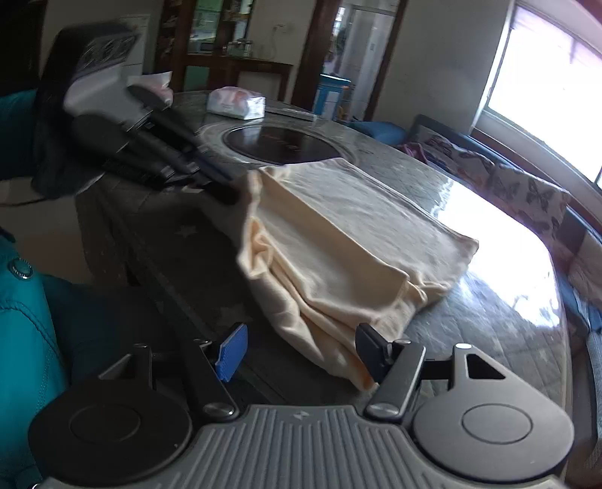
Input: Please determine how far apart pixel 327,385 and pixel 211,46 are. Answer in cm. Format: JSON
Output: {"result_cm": 453}
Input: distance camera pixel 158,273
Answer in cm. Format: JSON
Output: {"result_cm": 20}
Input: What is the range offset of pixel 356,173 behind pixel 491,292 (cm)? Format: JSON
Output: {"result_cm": 16}
